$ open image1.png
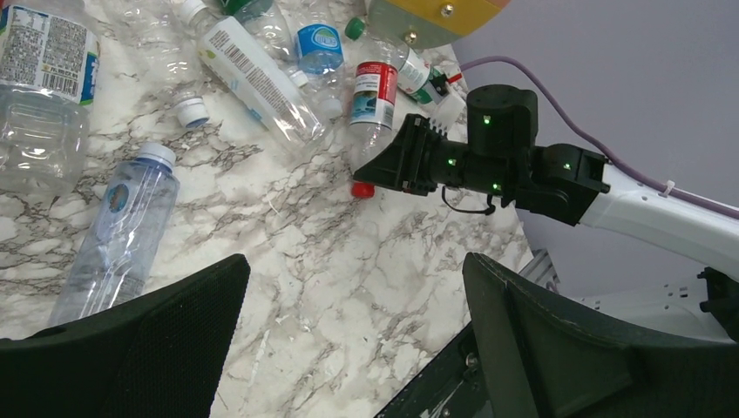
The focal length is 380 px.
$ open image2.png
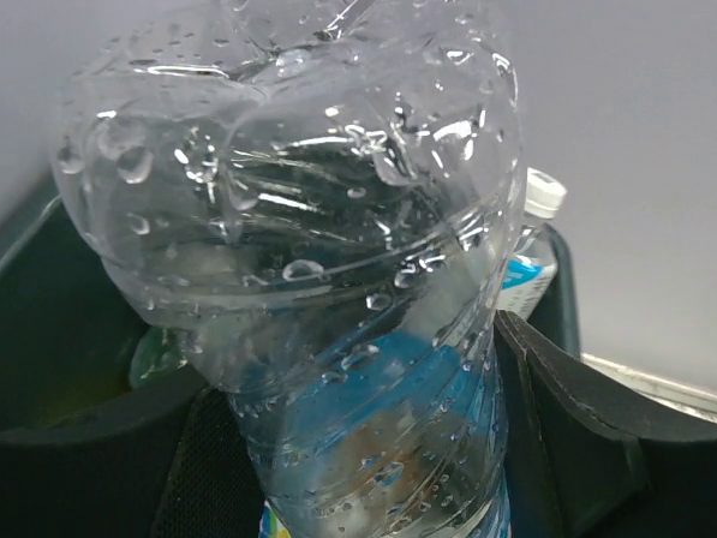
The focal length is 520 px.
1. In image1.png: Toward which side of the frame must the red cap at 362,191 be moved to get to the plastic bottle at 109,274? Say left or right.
left
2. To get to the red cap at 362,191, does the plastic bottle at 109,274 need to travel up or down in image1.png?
up
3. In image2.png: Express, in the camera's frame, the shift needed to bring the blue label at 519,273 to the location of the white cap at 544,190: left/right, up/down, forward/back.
right by 1.4 centimeters, up by 4.4 centimeters, back by 0.0 centimeters
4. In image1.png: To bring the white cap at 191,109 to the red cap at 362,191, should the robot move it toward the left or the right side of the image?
right
